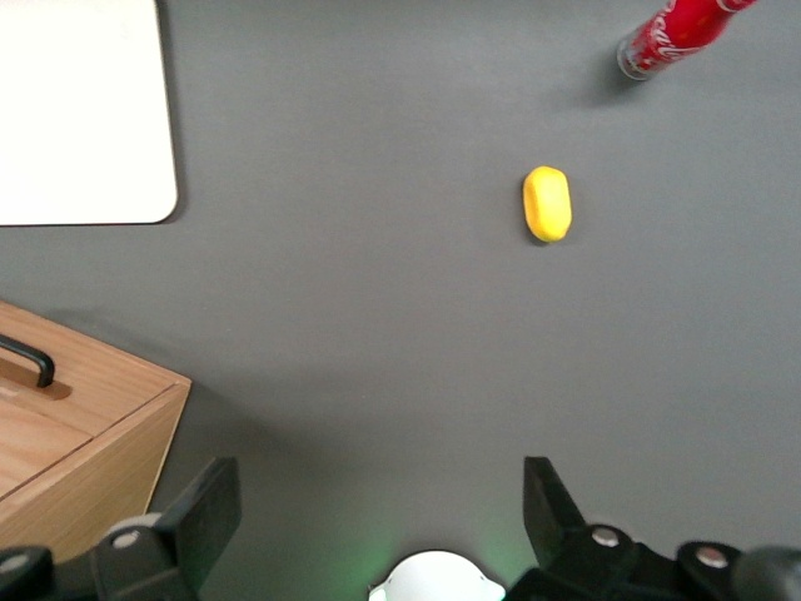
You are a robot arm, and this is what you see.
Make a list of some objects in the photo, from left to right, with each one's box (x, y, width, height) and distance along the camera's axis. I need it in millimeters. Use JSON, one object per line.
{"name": "white board", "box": [0, 0, 176, 225], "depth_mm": 536}
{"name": "wooden box", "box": [0, 302, 190, 259], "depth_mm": 402}
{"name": "yellow block", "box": [523, 165, 49, 78], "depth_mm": 509}
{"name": "red soda bottle", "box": [617, 0, 140, 80], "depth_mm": 400}

